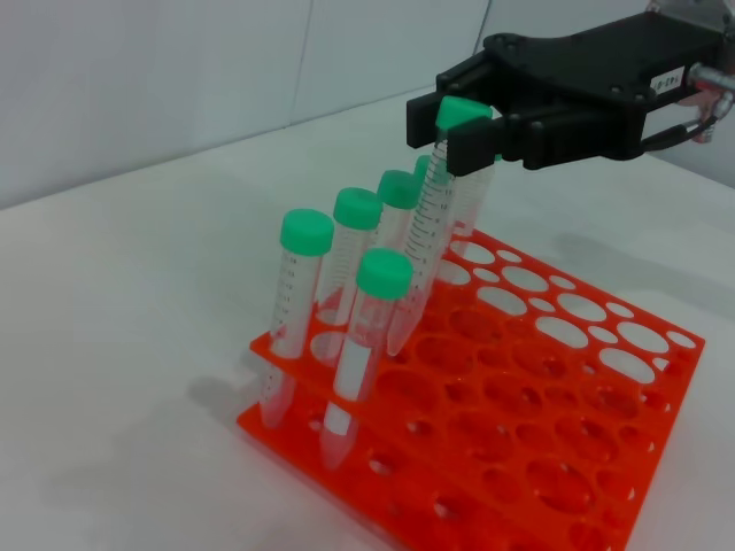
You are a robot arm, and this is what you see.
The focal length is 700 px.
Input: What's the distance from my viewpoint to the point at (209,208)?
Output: 47.7 cm
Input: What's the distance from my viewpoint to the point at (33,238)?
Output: 40.0 cm
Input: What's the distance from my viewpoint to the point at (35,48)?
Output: 39.8 cm
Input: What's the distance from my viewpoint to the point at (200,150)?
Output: 55.8 cm
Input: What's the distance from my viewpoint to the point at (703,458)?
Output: 38.0 cm
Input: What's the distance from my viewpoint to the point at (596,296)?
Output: 42.7 cm
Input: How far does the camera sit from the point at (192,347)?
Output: 35.5 cm
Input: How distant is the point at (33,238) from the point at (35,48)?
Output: 10.7 cm
